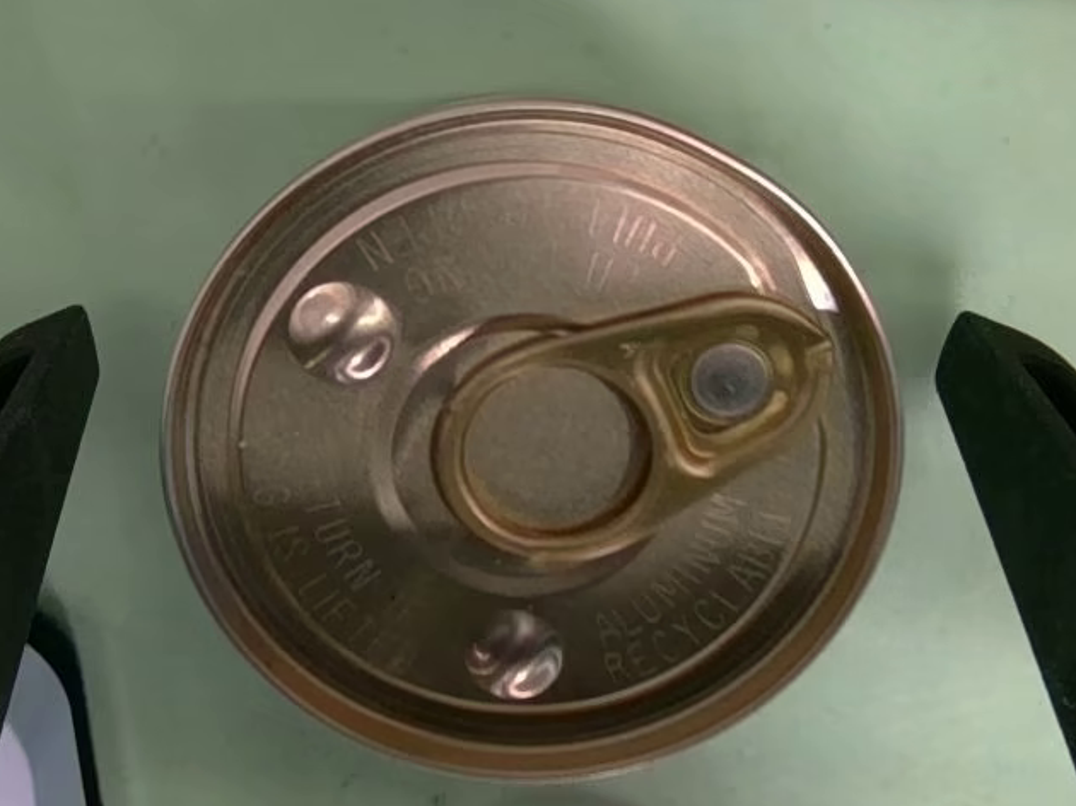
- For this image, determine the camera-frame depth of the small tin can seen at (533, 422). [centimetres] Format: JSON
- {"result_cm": 10.2}
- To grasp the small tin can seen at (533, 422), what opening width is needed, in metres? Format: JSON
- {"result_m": 0.068}
